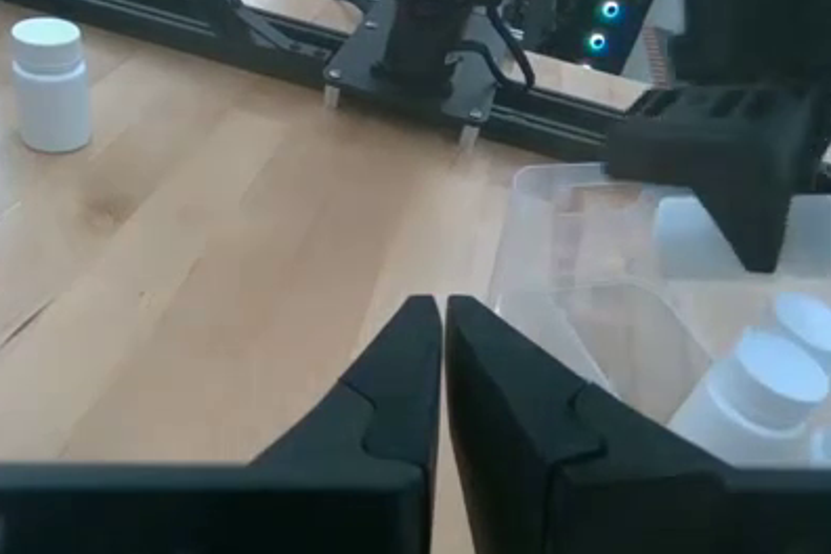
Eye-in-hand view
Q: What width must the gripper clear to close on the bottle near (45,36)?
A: Probably around 39 mm.
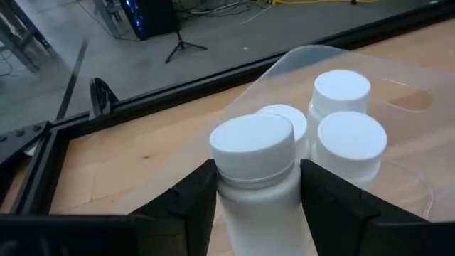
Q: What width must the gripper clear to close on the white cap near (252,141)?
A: Probably around 33 mm.
